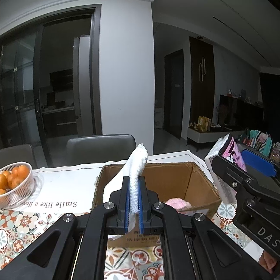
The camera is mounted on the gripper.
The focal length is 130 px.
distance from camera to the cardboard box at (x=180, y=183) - 0.341 m
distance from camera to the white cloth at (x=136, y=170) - 0.129 m
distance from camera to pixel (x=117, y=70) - 1.212 m
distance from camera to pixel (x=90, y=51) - 1.106 m
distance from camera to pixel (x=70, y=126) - 2.944 m
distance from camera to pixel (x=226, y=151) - 0.120 m
